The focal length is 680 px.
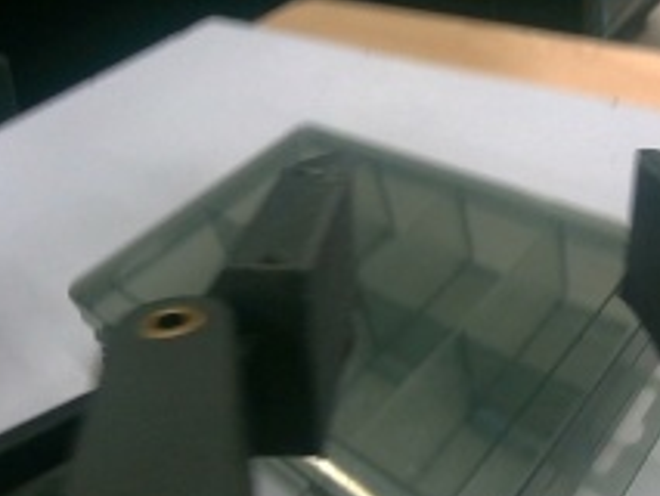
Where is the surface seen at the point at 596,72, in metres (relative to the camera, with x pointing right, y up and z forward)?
(0.182, 0.120, 0.434)

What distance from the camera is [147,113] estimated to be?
1.671 ft

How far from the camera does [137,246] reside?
0.30 metres

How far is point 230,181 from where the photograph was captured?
1.039 ft

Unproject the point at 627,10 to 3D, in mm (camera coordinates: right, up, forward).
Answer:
(806, 646, 1702)

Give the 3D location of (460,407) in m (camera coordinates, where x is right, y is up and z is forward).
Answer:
(0.045, -0.055, 0.230)

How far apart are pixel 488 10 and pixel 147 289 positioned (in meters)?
1.26

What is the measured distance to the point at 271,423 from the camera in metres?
0.09

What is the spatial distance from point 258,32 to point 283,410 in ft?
1.75

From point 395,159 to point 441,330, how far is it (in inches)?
3.91

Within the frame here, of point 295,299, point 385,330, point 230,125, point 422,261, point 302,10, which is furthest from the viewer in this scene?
point 302,10

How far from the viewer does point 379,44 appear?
0.55m

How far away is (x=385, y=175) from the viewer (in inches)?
11.99

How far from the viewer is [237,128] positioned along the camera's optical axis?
45.6cm

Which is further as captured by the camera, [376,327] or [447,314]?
[376,327]

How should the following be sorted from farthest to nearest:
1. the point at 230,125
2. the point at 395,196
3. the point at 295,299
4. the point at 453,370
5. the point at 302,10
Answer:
1. the point at 302,10
2. the point at 230,125
3. the point at 395,196
4. the point at 453,370
5. the point at 295,299

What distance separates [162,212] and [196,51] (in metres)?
0.23

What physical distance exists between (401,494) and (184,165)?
11.88 inches

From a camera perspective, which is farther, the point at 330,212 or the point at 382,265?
the point at 382,265

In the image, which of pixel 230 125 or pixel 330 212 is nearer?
pixel 330 212

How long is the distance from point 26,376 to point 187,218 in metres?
0.10

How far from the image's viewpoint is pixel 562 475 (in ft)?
0.57

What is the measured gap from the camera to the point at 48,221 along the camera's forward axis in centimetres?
42.7
